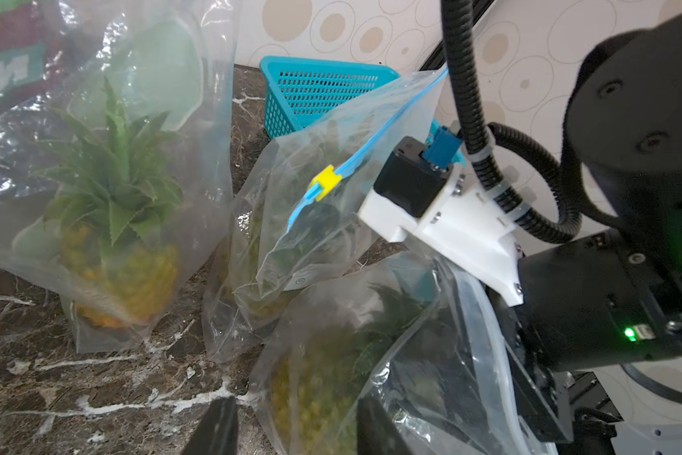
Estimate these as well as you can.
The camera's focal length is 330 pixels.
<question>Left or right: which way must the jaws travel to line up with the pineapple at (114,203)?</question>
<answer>left</answer>
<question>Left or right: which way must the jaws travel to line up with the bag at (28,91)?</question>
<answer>left</answer>
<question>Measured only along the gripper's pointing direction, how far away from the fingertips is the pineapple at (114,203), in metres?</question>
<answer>0.132m</answer>
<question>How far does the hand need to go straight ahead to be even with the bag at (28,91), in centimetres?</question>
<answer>8.9cm</answer>
